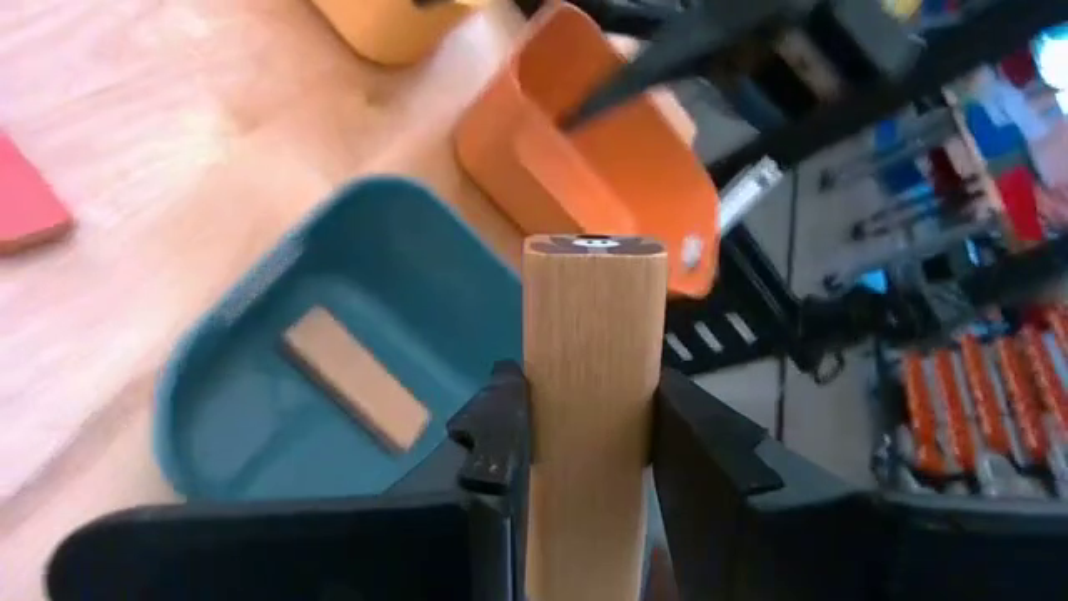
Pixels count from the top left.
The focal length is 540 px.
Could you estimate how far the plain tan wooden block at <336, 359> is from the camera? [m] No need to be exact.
0.25
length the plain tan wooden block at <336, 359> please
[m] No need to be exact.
0.08
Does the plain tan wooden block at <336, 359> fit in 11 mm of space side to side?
no
